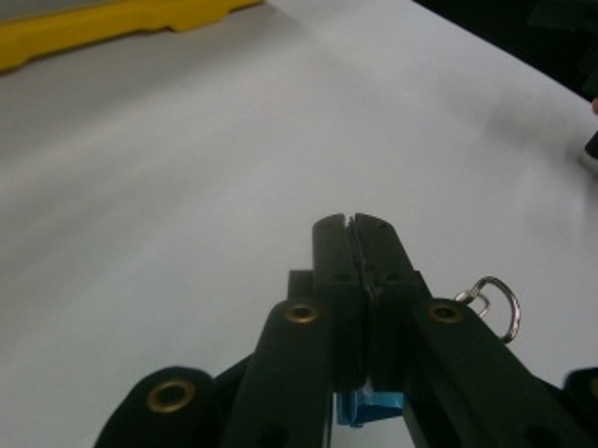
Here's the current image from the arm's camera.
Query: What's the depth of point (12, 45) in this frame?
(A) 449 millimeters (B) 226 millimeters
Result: (B)
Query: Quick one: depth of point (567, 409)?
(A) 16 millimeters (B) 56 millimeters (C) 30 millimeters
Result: (B)
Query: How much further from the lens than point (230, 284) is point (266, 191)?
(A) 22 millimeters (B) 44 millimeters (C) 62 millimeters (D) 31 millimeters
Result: (B)
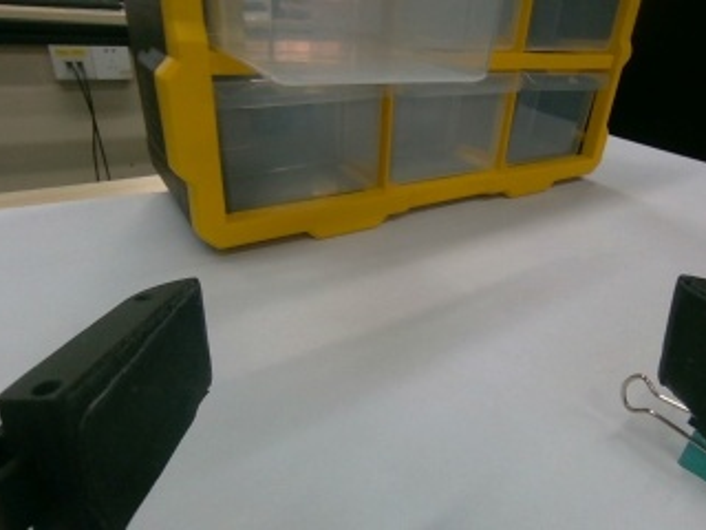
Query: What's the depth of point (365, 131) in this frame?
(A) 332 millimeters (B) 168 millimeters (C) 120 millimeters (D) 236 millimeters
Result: (A)
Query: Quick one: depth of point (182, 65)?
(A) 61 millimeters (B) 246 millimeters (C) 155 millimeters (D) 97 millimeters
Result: (B)
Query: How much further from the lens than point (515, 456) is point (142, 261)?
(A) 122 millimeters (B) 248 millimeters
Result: (A)
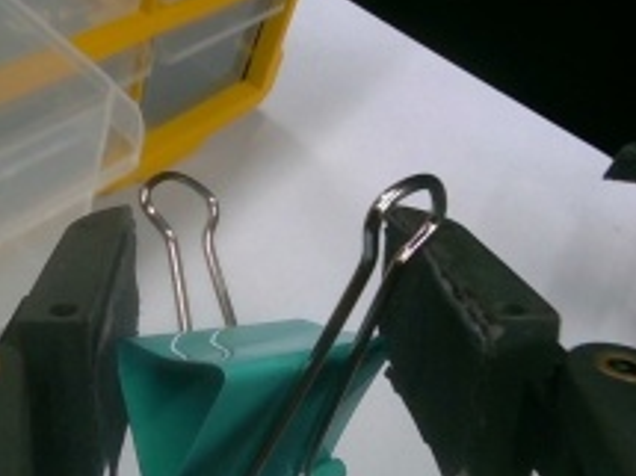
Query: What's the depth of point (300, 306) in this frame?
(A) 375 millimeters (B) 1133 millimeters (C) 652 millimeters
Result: (A)
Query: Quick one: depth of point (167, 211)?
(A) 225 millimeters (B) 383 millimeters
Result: (B)
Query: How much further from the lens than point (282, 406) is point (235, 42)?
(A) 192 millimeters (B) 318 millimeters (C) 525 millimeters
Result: (B)
